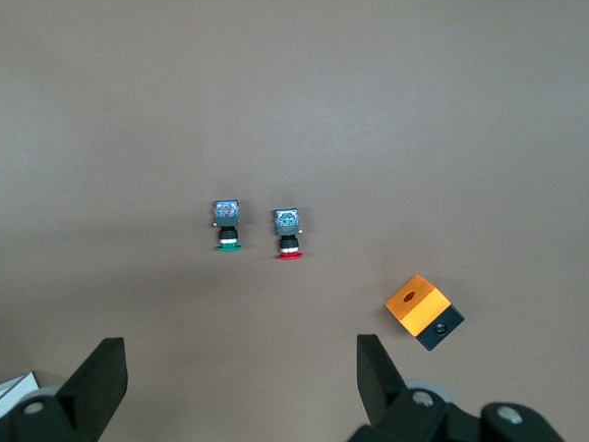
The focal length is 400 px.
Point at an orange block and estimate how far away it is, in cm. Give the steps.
Pixel: (418, 304)
Opposite edges: (400, 322), (435, 286)
Span in the image = √((435 − 400)² + (322 − 286)²) = 50 px
Real span ≈ 7.2 cm
Distance from the camera = focal length × real span / span in the image = 400 × 7.2 / 50 = 57.6 cm
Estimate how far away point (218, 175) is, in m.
0.619
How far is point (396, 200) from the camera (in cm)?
62.2
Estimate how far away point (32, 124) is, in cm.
61.1
